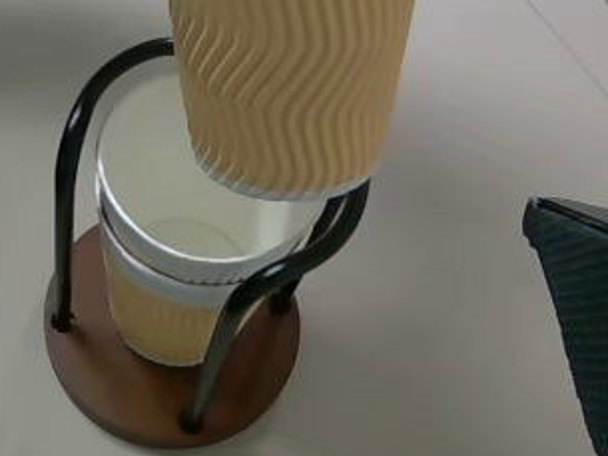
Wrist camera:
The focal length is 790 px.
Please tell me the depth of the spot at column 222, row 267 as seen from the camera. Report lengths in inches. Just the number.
8.9
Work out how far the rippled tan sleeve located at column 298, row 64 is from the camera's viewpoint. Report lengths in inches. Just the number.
7.0
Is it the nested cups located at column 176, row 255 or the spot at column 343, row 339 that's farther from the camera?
spot at column 343, row 339
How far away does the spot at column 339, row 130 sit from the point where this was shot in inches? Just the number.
7.6
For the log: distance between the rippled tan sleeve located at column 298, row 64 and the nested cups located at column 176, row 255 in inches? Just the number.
2.9
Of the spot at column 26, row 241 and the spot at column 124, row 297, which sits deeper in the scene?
spot at column 26, row 241
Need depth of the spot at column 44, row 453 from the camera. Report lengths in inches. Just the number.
11.5
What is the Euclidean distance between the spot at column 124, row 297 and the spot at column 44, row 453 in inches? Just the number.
2.8
